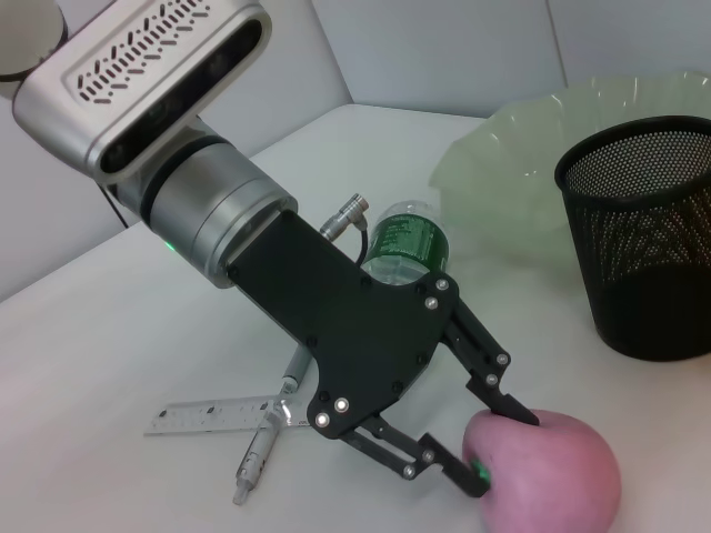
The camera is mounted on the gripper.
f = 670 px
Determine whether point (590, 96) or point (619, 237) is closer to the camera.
point (619, 237)
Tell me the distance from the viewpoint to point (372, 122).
870 millimeters
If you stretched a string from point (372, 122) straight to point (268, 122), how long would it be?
164 millimeters
